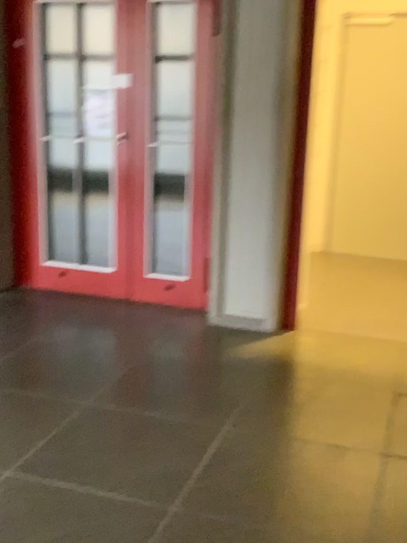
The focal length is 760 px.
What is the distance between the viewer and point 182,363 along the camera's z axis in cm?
408

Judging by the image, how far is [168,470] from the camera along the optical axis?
2965 millimetres

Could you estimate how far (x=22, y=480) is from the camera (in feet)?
9.33

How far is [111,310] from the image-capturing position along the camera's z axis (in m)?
4.92

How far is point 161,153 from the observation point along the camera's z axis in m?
4.88

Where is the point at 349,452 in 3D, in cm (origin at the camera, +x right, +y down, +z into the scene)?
(60, 75, 316)

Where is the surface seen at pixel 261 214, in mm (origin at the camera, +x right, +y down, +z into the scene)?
(336, -335, 4458)

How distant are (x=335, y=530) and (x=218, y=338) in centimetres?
198

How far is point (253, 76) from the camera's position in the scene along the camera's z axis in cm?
430

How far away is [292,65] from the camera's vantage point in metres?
4.30

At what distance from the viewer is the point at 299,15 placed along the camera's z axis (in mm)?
4230

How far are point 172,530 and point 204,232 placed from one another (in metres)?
2.53

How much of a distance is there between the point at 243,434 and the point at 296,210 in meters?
1.68

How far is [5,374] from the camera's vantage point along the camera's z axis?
3.84 metres

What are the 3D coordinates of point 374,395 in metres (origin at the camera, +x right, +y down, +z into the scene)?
(0.84, 0.61, 3.75)
